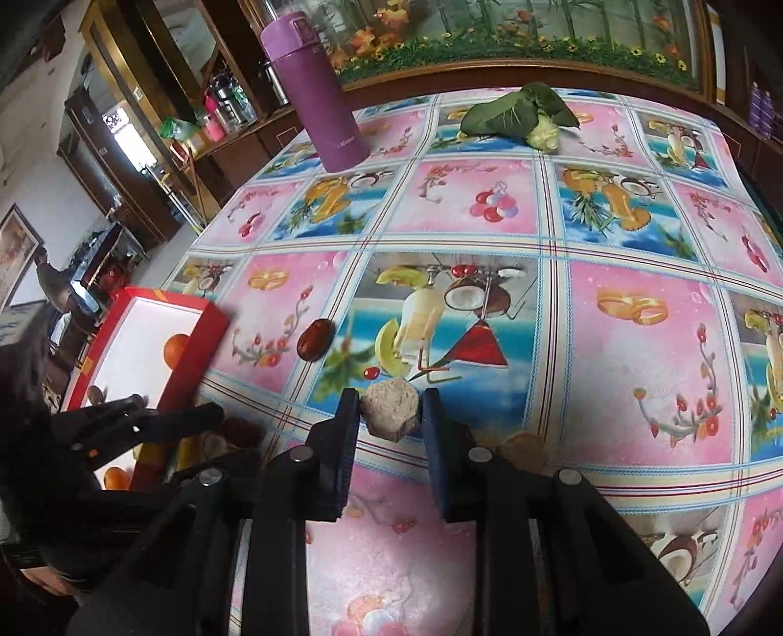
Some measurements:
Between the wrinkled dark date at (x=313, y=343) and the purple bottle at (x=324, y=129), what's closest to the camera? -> wrinkled dark date
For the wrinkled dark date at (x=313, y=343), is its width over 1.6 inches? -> no
